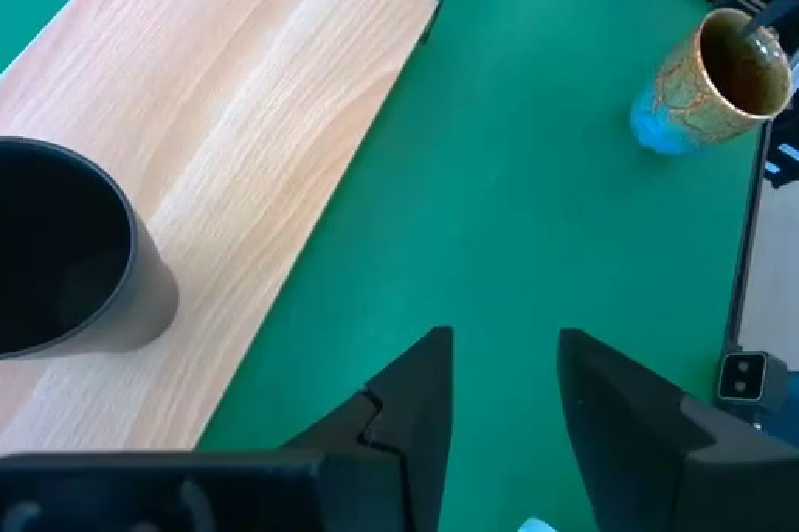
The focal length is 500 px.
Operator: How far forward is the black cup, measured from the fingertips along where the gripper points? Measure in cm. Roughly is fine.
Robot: The gripper's remaining advance to be level with the black cup is 16 cm.
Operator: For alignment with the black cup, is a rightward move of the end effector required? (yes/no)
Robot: No.
